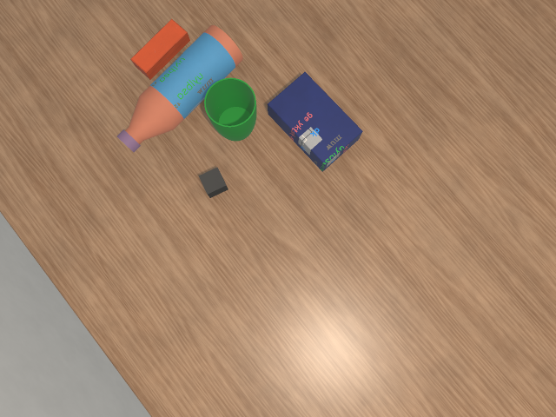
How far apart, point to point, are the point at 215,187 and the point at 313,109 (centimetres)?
16.5 cm
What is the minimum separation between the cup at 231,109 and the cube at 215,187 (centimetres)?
4.2 cm
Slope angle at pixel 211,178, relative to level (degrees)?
0 degrees
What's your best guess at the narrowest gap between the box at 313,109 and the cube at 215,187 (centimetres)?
10.5 cm
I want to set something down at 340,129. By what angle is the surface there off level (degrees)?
0 degrees
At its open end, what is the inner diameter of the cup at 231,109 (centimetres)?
6.1 cm
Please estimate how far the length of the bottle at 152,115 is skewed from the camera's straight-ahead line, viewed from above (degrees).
44 degrees
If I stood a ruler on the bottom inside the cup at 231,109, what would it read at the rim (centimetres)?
7.8 cm
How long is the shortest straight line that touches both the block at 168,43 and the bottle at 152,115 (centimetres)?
2.4 cm
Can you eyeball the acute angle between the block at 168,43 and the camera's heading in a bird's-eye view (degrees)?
44 degrees
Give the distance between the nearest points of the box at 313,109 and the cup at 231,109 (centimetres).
1.6 cm
